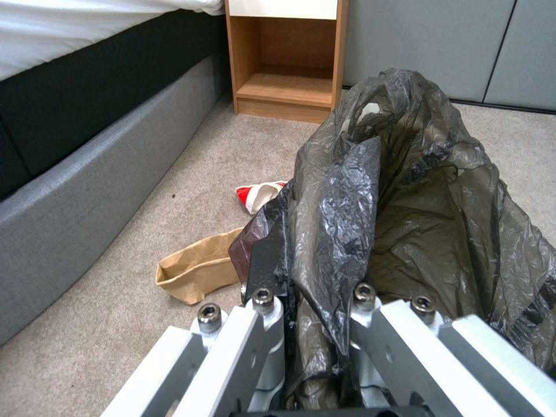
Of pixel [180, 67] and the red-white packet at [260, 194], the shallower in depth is the red-white packet at [260, 194].
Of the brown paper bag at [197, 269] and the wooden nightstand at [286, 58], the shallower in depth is the brown paper bag.
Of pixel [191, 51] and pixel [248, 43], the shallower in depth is pixel [191, 51].
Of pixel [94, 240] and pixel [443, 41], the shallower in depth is pixel [94, 240].
